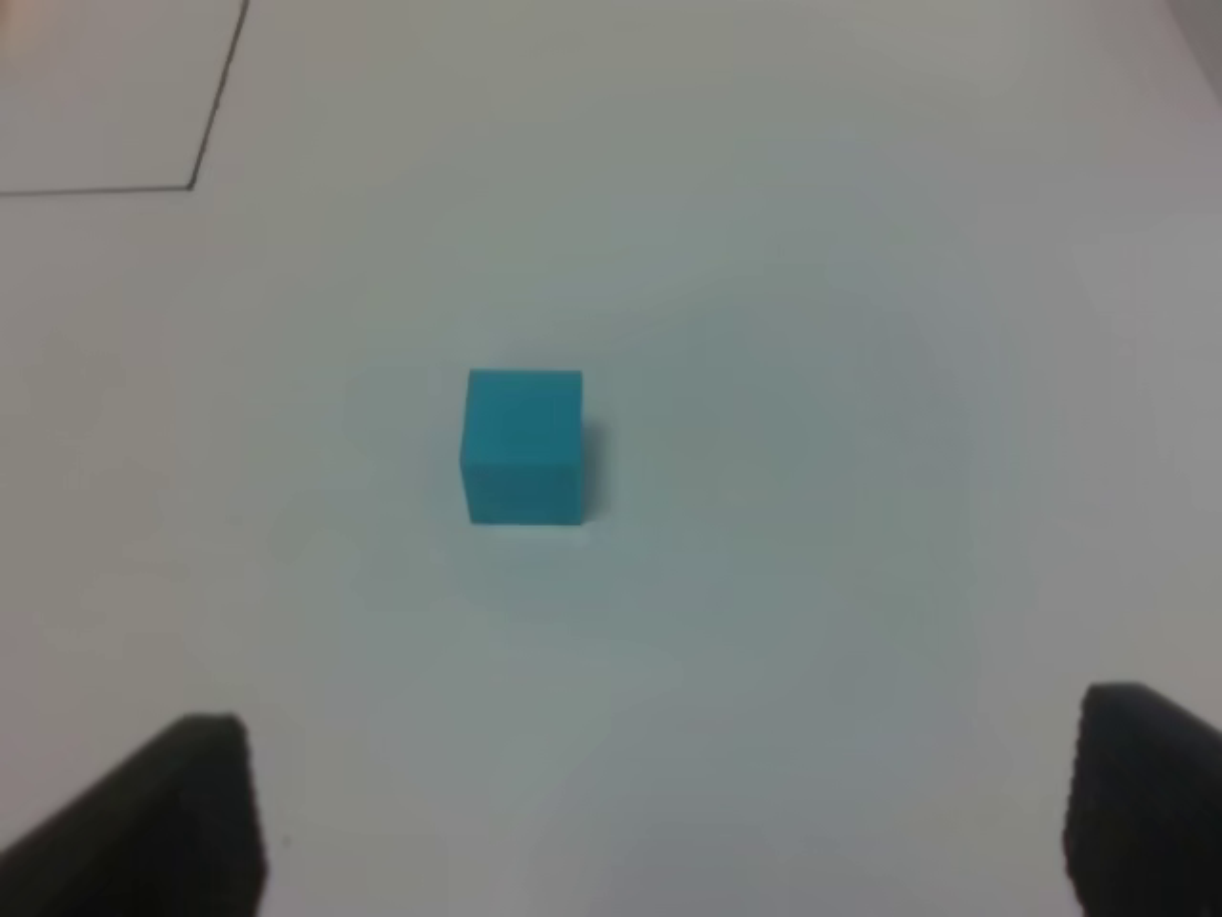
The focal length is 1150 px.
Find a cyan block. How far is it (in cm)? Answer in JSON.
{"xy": [520, 463], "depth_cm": 35.5}
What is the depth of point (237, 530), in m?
0.391
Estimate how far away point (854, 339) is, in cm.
44.2
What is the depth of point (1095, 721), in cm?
11.3
